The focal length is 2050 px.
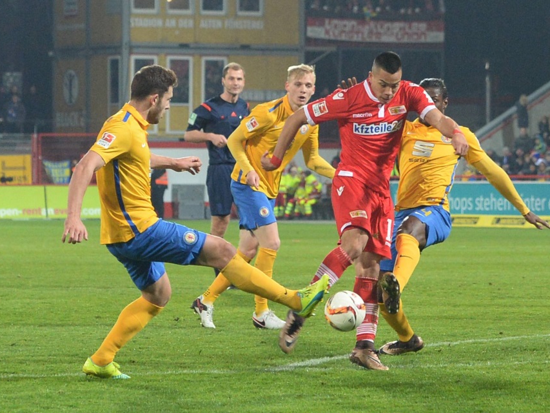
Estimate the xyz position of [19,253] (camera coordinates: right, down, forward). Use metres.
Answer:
(-4.21, 0.78, 33.74)

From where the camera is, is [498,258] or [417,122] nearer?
[417,122]

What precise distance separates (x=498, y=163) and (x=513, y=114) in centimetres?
839

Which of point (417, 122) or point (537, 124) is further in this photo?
point (537, 124)

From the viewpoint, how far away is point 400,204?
1571cm

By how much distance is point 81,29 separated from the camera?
7611cm

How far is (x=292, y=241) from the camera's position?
40.7 metres

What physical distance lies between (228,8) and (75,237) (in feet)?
211

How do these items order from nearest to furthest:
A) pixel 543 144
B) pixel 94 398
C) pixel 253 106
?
pixel 94 398
pixel 543 144
pixel 253 106

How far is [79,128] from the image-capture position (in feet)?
255

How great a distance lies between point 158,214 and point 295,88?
119 ft

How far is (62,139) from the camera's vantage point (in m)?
65.6

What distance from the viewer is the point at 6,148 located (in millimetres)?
64298

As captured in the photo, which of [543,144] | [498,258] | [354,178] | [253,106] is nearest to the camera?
[354,178]

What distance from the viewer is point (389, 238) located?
45.6 ft

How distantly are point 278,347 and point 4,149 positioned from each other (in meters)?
49.6

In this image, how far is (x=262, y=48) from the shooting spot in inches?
2977

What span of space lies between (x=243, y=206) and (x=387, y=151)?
4.69 meters

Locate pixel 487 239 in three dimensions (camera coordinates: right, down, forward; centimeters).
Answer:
(435, 68, 4195)

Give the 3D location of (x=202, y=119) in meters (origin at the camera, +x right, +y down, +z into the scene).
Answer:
(-0.77, -0.92, 21.69)

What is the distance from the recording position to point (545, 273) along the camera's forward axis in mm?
27459

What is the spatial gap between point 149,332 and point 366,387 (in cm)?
506

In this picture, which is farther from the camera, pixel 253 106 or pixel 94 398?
pixel 253 106
